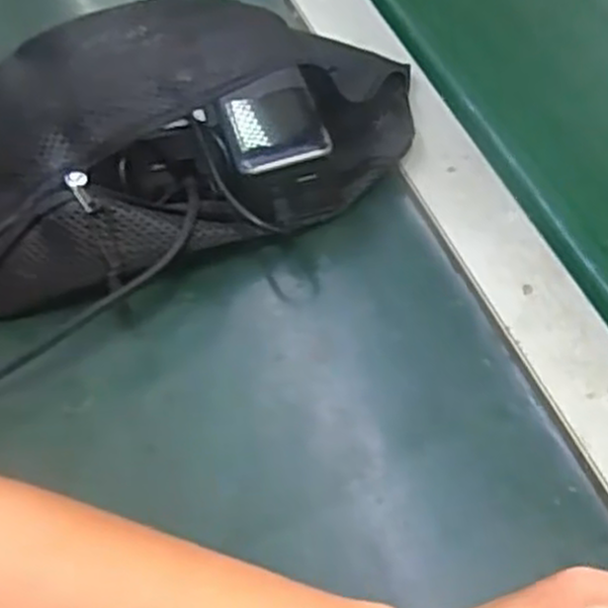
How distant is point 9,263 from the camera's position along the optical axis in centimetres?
46.4

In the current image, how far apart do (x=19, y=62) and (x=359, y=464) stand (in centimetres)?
30.0

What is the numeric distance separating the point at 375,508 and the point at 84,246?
210 millimetres

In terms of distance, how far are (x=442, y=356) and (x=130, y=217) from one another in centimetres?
18.1

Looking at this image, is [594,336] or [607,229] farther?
[607,229]

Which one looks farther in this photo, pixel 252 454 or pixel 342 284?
pixel 342 284

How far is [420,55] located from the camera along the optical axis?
0.550 metres

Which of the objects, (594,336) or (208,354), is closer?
(594,336)

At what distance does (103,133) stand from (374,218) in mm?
151

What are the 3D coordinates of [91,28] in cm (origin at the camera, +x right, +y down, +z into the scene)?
(-11.5, -15.5, 49.0)

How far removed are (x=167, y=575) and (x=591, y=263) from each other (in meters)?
0.278

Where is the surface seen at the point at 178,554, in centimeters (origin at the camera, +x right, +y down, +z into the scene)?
(-5.1, 10.6, 34.6)

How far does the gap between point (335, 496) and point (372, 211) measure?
17.6 cm

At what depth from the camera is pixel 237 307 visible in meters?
0.462

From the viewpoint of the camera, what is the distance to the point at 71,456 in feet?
1.444

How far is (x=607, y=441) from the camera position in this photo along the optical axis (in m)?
0.365

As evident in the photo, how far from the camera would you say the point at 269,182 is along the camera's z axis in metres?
0.453

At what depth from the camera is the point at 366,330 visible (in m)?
0.438

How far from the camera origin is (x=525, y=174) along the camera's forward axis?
0.494 meters

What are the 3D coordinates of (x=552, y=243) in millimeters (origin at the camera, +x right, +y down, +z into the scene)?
(147, -36, 450)

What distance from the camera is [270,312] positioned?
458mm
